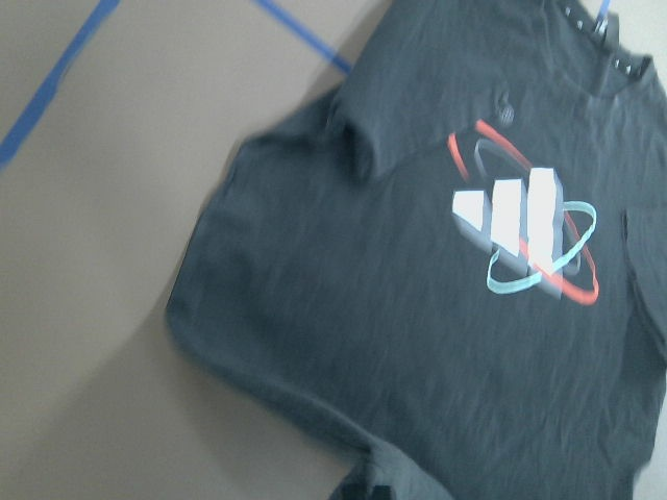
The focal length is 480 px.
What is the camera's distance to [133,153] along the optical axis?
1.090ft

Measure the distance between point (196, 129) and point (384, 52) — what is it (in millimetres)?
176

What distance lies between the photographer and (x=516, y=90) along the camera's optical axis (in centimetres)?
49.0

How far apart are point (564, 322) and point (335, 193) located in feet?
0.928

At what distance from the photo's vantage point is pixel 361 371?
393 mm

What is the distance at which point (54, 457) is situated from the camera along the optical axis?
29.9cm

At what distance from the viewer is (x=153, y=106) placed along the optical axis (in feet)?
1.116

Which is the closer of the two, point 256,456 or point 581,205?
point 256,456

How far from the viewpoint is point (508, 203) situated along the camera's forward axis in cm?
47.6

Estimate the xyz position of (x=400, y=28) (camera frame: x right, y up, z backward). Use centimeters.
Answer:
(5.9, 19.8, -42.8)

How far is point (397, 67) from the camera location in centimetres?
42.6

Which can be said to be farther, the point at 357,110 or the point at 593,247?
the point at 593,247

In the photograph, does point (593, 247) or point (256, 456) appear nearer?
point (256, 456)

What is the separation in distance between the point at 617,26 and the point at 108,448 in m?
0.670

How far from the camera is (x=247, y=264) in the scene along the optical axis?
35.9 centimetres

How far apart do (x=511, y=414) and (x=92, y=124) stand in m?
0.428

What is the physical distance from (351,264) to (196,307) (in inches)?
5.02

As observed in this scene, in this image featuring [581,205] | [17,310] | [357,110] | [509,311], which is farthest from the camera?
[581,205]

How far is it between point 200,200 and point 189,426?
0.519 ft

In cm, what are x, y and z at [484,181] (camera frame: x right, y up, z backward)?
(14.4, 6.8, -46.5)

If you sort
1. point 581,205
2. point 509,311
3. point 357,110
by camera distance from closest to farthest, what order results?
point 357,110
point 509,311
point 581,205

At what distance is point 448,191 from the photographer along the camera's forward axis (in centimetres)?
44.5

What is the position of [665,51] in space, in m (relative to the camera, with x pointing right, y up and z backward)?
(0.418, 0.254, -0.607)
